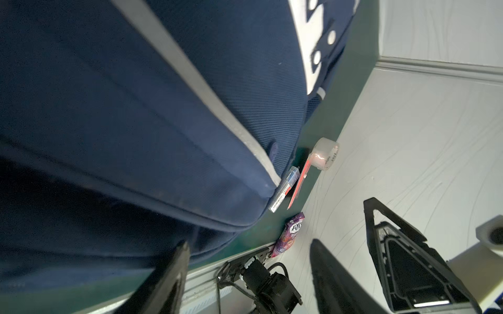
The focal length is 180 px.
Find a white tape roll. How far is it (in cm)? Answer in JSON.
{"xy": [323, 154], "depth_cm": 53.1}
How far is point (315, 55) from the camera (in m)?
0.188
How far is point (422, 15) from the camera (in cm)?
46.5
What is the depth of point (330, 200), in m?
0.678
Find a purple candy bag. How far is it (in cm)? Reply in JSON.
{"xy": [283, 243], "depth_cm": 61.4}
